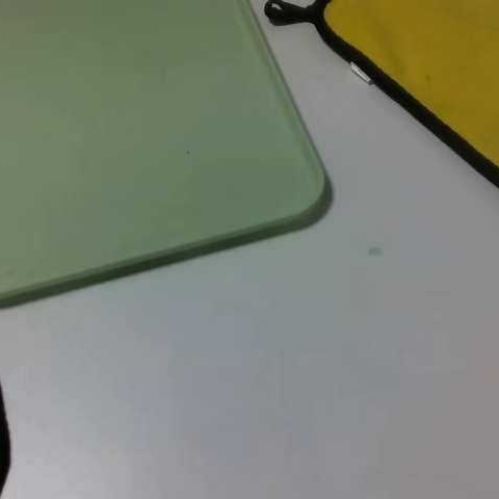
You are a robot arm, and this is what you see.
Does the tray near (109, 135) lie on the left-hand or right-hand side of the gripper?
Left.
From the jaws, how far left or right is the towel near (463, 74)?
Right: 17.0 centimeters.
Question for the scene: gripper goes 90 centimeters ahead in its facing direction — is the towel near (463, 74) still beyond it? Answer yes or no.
No.
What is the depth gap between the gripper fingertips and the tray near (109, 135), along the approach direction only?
37.8 centimeters.
